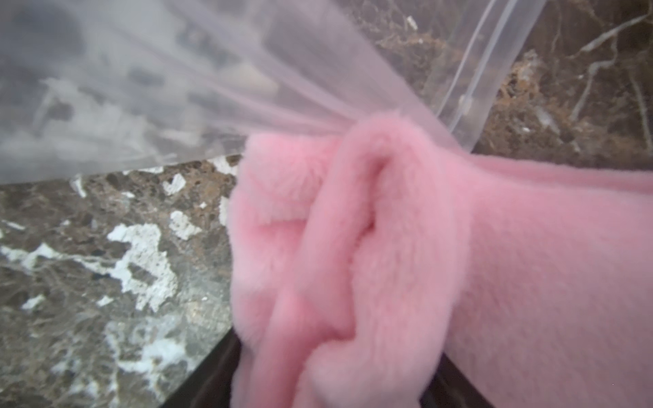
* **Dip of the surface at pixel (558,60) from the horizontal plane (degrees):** 0°
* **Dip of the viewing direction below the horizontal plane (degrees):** 85°
